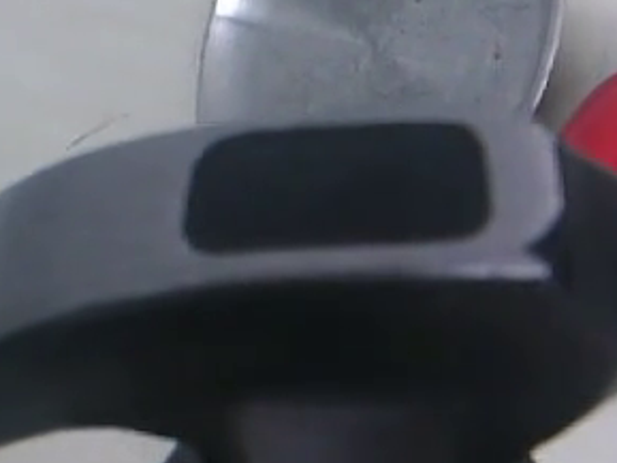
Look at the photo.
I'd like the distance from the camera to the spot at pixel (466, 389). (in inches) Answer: Its depth is about 2.9 inches.
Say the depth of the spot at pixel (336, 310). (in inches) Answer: 2.7 inches, roughly.
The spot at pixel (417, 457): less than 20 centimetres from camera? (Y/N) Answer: Y
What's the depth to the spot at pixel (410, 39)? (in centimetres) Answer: Close to 41.4 centimetres.
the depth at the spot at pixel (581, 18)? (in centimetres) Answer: About 35.9 centimetres from the camera.
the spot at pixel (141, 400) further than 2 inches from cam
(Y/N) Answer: Y
